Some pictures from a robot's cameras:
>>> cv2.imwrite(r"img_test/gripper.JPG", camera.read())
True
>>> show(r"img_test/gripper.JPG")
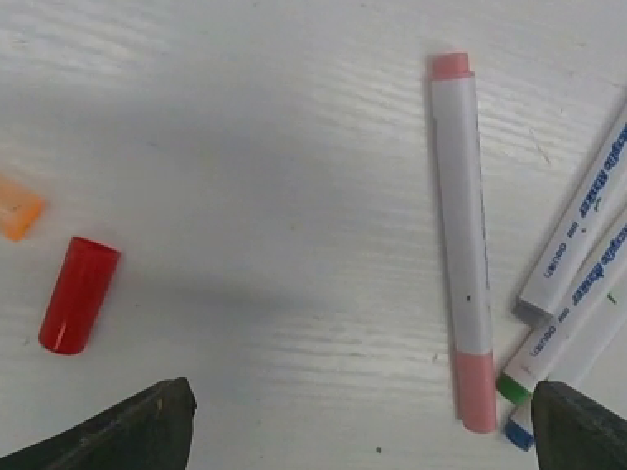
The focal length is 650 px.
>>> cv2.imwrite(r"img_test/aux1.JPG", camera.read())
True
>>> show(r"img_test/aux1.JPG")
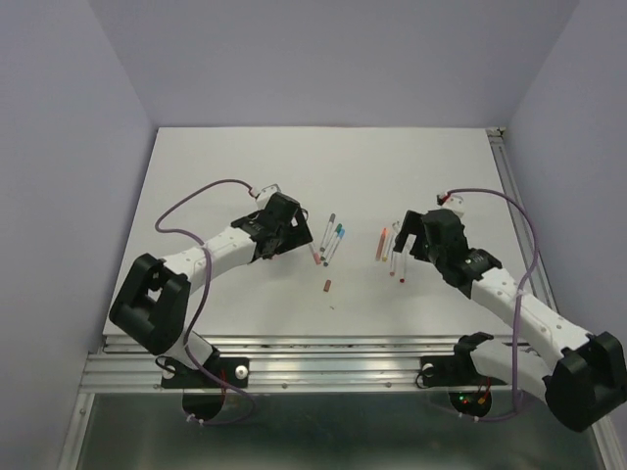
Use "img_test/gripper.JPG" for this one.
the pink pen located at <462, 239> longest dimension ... 12.2 centimeters
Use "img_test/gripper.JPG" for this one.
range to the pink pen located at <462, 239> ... 20.5 centimeters
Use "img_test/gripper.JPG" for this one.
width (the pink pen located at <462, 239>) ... 1.3 centimeters
